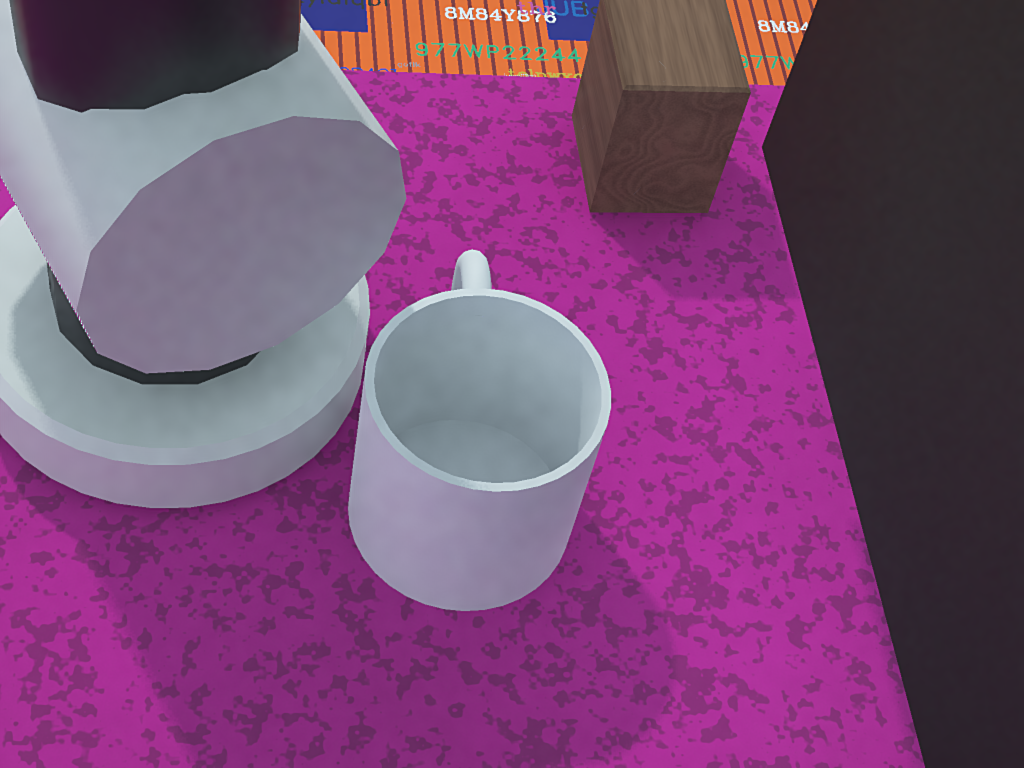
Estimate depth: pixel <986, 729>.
40.6 cm.
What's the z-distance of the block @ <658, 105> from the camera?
That's 64.3 cm.
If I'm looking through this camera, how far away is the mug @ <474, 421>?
It's 61.8 cm away.
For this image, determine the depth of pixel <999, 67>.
Approximately 39.7 cm.
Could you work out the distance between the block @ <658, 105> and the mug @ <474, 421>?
It's about 14.0 cm.
